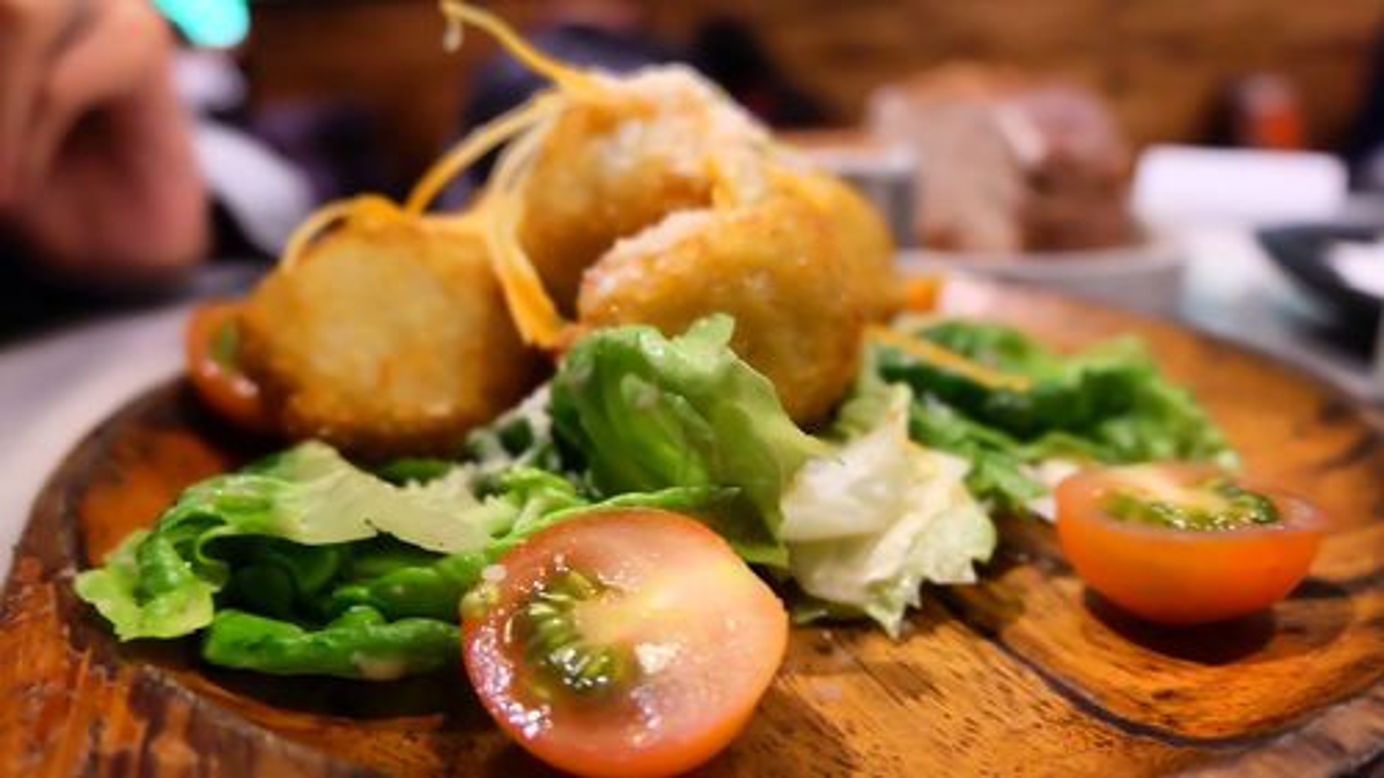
**Question:** Does the gap between the lens and the spot at (x=1161, y=557) exceed 100 millimeters? True or false?
**Answer:** True

**Question:** Does the gap between the lens and the breaded nugget near (x=386, y=339) exceed 200 millimeters? True or false?
**Answer:** True

**Question:** Does the gap between the lens and the green lettuce near (x=330, y=560) exceed 300 millimeters? True or false?
**Answer:** False

